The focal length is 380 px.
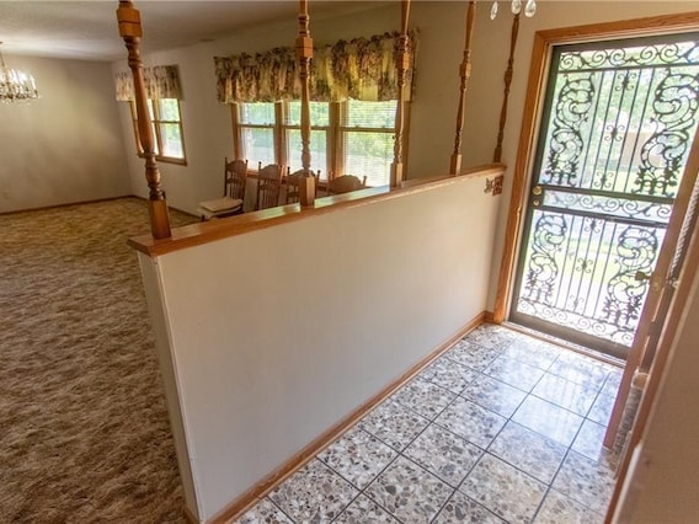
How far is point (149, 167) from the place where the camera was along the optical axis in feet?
3.56

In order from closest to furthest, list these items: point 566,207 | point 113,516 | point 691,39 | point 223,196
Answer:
point 113,516, point 691,39, point 566,207, point 223,196

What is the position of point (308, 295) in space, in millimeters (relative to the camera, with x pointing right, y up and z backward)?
(-182, -147, -1667)

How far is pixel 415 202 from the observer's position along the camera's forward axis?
6.91 feet

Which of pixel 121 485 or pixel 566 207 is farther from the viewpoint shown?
pixel 566 207

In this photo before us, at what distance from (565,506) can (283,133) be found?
4.17m

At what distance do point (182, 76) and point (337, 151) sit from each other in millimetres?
3123

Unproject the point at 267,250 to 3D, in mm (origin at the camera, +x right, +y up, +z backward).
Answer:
(-309, 44, -1432)

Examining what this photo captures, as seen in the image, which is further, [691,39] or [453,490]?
[691,39]

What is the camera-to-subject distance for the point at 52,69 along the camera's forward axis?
20.1ft

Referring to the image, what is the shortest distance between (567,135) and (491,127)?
0.49m

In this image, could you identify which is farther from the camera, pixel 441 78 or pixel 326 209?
pixel 441 78

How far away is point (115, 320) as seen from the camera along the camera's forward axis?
3.10 meters

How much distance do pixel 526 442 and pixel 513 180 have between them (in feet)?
5.66

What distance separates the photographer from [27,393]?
7.43 ft

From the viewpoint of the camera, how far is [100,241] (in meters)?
5.01

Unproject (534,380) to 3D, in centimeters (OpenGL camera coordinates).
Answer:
(117, -75, -249)

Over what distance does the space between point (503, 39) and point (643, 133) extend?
1042 mm

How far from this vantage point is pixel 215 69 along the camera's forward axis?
15.5 ft

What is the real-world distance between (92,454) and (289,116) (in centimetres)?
374

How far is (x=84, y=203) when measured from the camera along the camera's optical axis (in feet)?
22.6

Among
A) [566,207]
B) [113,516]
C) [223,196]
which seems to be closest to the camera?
[113,516]

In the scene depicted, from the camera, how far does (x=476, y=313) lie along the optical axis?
3107mm
